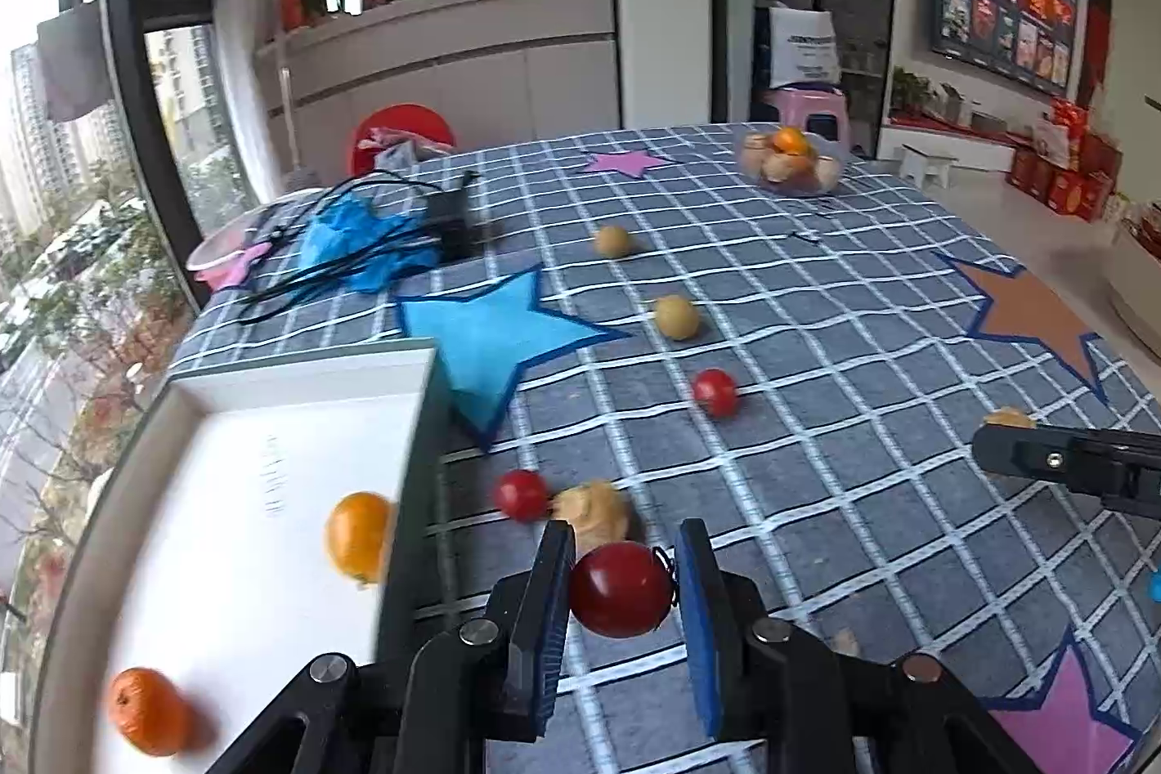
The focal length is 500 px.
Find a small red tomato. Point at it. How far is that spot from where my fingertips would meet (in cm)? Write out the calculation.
Where the fingertips would meet: at (621, 541), depth: about 13.1 cm
Small red tomato: at (518, 492), depth: about 19.6 cm
Ahead = object depth - fingertip depth = 19.6 - 13.1 = 6.5 cm
Right of the fingertips: about -4.1 cm
Down from the fingertips: about -0.2 cm
Straight-line distance = sqrt(ahead^2 + right^2 + down^2) = sqrt(6.5^2 + (-4.1)^2 + (-0.2)^2) = 7.7 cm
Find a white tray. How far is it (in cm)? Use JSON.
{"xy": [205, 576], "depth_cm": 17.2}
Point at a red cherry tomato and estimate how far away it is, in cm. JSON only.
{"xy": [623, 592], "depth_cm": 10.4}
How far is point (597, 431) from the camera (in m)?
0.238
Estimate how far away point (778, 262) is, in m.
0.348
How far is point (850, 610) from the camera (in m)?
0.168
